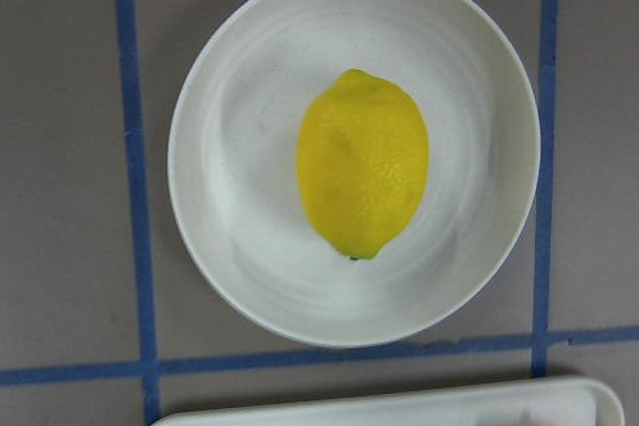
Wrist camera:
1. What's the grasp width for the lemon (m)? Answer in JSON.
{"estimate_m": 0.062}
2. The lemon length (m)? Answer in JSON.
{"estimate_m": 0.090}
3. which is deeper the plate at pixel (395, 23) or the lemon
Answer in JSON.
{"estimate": "plate"}
